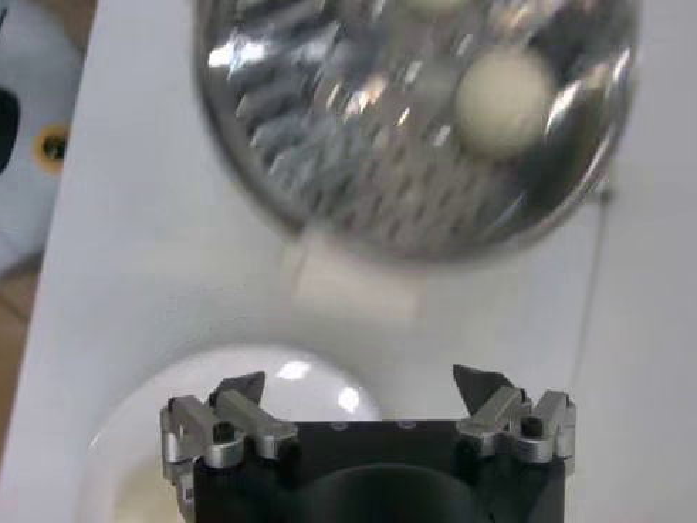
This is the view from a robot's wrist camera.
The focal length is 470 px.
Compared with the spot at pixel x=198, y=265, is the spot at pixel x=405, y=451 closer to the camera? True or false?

true

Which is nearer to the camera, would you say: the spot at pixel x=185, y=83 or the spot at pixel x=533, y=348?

the spot at pixel x=185, y=83

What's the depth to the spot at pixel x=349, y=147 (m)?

0.344 meters

